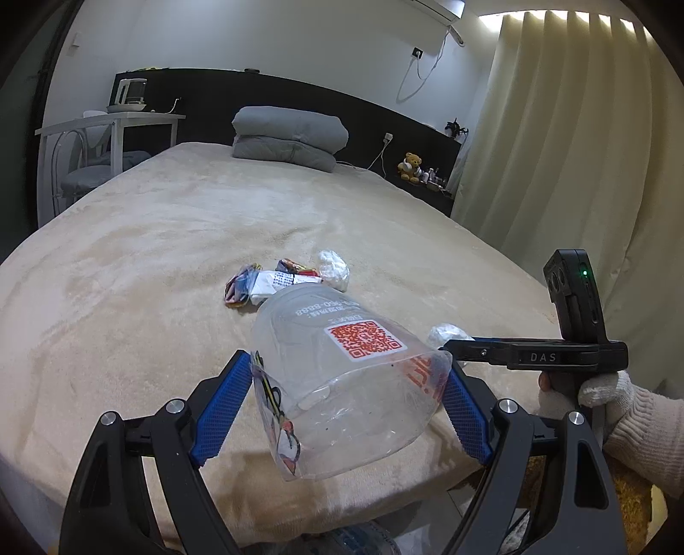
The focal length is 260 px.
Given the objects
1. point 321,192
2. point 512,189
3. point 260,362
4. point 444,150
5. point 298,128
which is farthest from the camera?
point 444,150

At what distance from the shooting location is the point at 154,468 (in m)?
0.12

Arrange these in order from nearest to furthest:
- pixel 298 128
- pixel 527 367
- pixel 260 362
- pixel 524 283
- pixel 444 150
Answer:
pixel 260 362, pixel 527 367, pixel 524 283, pixel 298 128, pixel 444 150

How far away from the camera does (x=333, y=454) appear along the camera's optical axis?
3.48 inches

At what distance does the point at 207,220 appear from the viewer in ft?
1.43

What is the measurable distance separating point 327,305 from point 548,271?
249mm

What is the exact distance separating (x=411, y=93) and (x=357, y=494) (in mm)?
2508

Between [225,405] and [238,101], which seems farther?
[238,101]

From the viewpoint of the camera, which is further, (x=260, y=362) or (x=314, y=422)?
(x=260, y=362)

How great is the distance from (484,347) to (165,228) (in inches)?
18.93

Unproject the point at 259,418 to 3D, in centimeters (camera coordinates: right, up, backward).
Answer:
(-7.0, -11.1, -19.2)

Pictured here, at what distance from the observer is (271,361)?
9.7 centimetres

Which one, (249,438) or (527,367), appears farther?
(249,438)

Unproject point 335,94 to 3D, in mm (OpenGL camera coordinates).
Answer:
(-62, 1435, -1609)

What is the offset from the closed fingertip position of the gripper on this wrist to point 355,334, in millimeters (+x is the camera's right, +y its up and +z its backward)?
(5, 17, 37)

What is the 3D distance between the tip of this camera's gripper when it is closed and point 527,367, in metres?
0.14

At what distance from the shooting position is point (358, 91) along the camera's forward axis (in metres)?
1.67

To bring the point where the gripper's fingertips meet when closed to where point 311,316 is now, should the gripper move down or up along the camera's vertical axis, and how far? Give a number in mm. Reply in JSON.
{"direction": "up", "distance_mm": 22}

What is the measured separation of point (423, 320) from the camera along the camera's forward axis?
0.36 metres

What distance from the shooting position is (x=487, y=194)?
1.78 meters

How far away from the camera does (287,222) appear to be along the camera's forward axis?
0.52 metres

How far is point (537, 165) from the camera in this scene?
1276 mm

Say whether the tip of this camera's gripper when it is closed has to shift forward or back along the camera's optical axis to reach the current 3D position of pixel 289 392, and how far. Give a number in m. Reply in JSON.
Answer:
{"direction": "back", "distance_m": 0.049}

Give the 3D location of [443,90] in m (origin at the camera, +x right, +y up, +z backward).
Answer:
(0.919, 1.797, -1.826)

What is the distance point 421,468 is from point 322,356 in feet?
0.69

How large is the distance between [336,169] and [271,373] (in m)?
1.74

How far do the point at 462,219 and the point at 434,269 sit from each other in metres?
1.75
